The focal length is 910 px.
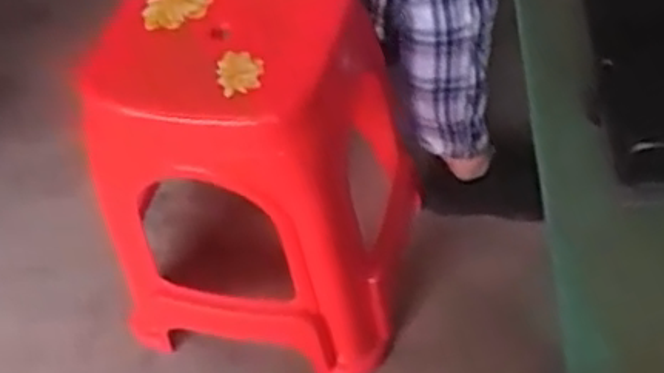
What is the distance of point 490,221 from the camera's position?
55.43 inches

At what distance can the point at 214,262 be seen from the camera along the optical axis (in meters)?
1.62

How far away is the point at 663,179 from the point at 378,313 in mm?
684

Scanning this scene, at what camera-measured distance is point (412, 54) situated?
1.25 m

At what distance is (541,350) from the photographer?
1201 mm

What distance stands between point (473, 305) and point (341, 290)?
20.4 cm

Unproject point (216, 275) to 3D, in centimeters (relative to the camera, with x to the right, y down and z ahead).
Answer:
(-20.6, 15.8, 162.4)

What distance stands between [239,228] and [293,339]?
32.8 centimetres

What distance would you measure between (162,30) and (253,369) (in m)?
0.53

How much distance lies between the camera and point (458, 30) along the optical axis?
1191 mm

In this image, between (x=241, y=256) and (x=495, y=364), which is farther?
(x=241, y=256)

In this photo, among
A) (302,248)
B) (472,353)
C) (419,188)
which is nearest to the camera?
(302,248)

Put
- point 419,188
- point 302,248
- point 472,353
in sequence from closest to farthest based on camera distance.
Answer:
point 302,248, point 472,353, point 419,188

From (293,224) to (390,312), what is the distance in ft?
0.93

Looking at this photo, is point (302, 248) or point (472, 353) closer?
point (302, 248)

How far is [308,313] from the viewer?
3.983 ft

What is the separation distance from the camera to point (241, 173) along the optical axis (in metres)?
1.07

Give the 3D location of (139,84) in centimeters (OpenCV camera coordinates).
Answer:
(-25.4, -13.5, 119.6)

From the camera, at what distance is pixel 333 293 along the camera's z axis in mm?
1221

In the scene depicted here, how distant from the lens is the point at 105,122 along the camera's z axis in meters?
1.10

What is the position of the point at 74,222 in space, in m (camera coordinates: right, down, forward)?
(-0.431, 0.061, 1.528)

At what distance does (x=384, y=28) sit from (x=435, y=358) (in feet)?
1.94

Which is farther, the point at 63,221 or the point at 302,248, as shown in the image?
the point at 63,221
